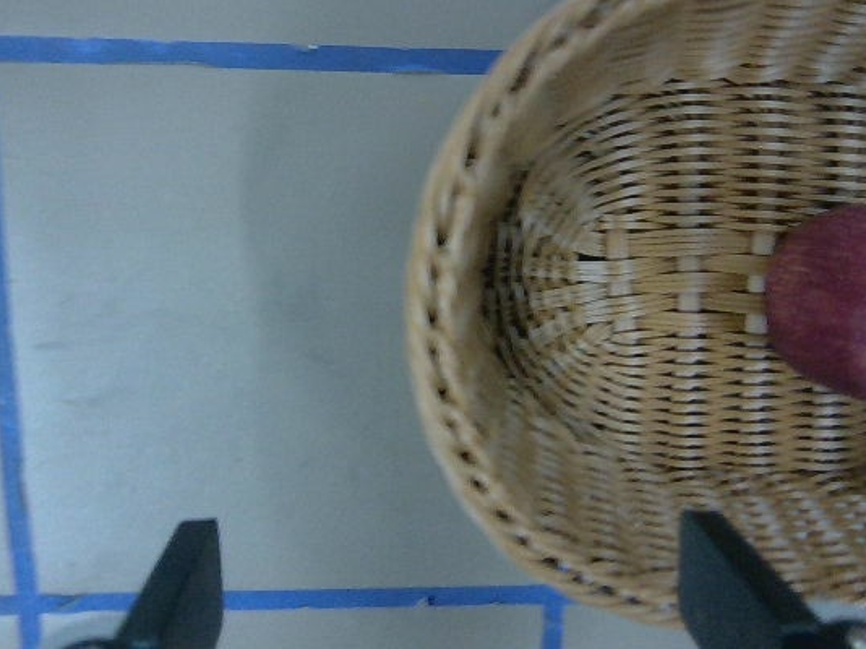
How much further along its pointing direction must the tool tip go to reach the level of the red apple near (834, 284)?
10.8 centimetres or so.
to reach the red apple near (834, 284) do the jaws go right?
yes
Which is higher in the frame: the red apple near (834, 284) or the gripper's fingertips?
In the frame, the red apple near (834, 284) appears higher than the gripper's fingertips.
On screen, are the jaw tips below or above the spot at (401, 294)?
The jaw tips appear below the spot at (401, 294) in the shot.
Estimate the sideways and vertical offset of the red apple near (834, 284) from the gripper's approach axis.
Shift 14.3 centimetres to the right and 3.7 centimetres up.
